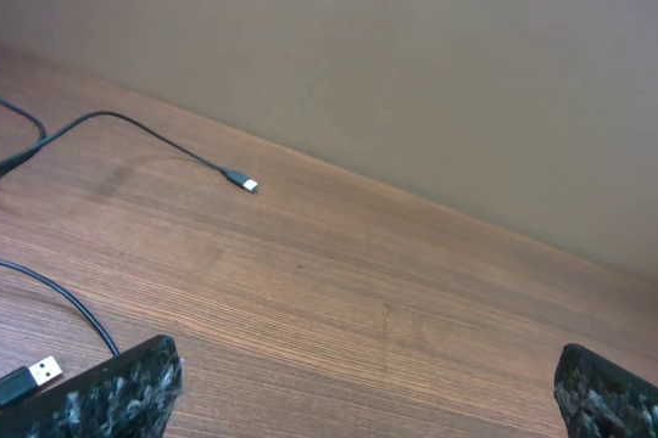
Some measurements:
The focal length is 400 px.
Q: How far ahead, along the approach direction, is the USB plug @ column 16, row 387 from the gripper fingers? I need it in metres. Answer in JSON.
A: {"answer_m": 0.077}
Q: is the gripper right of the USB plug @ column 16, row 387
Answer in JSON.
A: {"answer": true}
